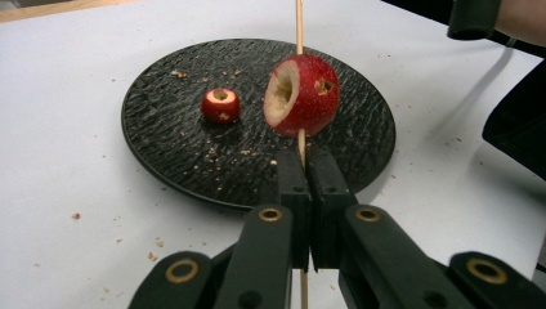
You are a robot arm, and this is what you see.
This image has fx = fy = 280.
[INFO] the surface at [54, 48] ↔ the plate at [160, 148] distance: 8.3 inches
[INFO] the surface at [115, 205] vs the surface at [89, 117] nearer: the surface at [115, 205]
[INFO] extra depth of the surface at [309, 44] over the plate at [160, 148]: 6.8 inches
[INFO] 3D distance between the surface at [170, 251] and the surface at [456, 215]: 7.4 inches
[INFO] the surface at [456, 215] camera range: 7.6 inches
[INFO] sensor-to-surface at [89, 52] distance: 11.3 inches
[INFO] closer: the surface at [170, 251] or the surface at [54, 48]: the surface at [170, 251]
